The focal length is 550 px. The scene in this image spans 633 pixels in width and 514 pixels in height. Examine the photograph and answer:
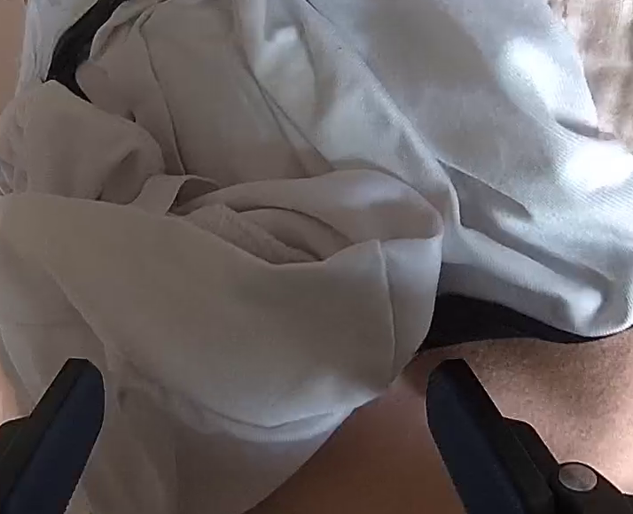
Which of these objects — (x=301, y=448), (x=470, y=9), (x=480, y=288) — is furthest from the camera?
(x=301, y=448)

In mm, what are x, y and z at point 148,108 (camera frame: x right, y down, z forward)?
(-45, -40, 139)

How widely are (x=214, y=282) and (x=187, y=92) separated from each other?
0.175 ft

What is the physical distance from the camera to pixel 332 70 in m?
0.096

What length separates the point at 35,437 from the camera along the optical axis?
8.0cm

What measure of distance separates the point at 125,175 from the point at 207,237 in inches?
1.81

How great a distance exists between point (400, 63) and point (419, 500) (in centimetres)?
10.8

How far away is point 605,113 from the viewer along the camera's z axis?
0.086 meters

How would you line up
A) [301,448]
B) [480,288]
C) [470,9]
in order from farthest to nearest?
1. [301,448]
2. [480,288]
3. [470,9]

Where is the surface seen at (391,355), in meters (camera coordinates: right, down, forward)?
(0.014, 0.018, 0.100)

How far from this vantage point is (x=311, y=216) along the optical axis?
10.1 centimetres

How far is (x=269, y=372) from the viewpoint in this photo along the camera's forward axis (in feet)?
0.346

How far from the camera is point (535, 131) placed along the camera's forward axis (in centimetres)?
7.0

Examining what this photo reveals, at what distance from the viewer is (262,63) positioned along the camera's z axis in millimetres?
107

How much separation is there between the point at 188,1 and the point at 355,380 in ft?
0.333

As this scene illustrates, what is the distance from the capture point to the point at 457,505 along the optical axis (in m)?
0.124

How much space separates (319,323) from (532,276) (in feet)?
0.128

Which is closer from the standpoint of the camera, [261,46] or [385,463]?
[261,46]

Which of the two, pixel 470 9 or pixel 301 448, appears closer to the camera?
pixel 470 9

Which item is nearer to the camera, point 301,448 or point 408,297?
point 408,297

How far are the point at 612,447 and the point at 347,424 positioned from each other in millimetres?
75

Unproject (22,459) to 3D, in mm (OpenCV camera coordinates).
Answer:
(-46, 34, 74)

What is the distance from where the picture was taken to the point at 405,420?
0.444 ft
